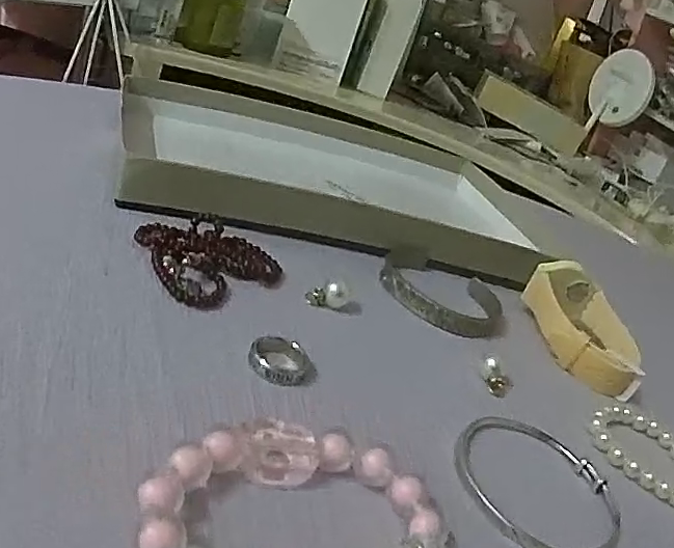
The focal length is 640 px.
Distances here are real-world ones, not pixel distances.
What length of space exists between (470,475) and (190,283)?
5.20 inches

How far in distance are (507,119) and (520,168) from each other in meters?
0.252

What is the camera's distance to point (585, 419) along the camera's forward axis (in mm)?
287

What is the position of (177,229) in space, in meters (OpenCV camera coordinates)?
(-0.072, -0.021, 0.286)

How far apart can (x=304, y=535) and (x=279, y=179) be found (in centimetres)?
28.7

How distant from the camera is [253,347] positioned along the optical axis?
0.740 feet

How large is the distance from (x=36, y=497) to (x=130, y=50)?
72.5 cm

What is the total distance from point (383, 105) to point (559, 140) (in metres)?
0.413

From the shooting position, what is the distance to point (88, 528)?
0.450 ft

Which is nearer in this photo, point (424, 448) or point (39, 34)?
point (424, 448)

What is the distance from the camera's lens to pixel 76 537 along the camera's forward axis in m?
0.134

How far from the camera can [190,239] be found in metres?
0.285

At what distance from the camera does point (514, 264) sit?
38.2cm

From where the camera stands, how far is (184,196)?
0.999ft

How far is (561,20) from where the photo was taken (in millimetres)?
1375

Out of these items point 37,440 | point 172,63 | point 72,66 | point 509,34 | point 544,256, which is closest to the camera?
point 37,440

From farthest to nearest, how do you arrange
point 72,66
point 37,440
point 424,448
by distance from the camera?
point 72,66 > point 424,448 > point 37,440

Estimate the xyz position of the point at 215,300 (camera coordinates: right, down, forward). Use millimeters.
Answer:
(-48, 10, 251)

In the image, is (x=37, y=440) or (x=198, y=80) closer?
(x=37, y=440)

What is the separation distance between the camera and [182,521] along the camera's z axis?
147 millimetres

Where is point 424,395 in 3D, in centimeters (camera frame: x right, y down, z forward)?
(3.5, 4.7, 24.8)

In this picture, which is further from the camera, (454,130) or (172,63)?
(454,130)

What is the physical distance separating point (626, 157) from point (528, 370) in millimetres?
1048
